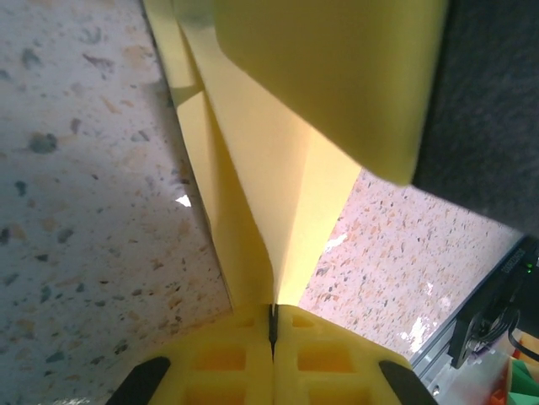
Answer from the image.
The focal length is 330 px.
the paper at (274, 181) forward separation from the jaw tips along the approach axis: 8 millimeters.
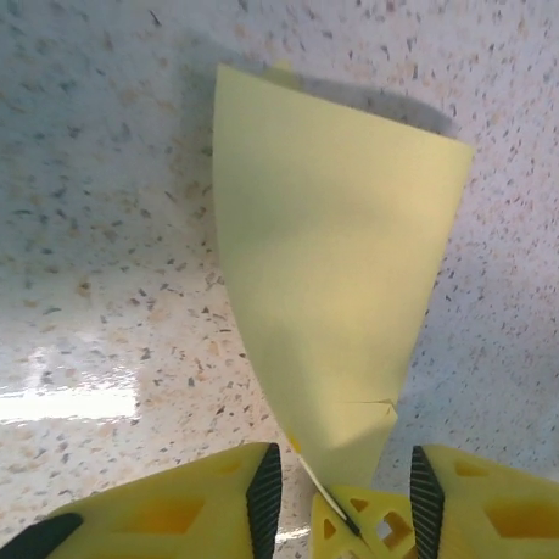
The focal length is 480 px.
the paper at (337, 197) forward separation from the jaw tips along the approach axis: 74 millimeters.
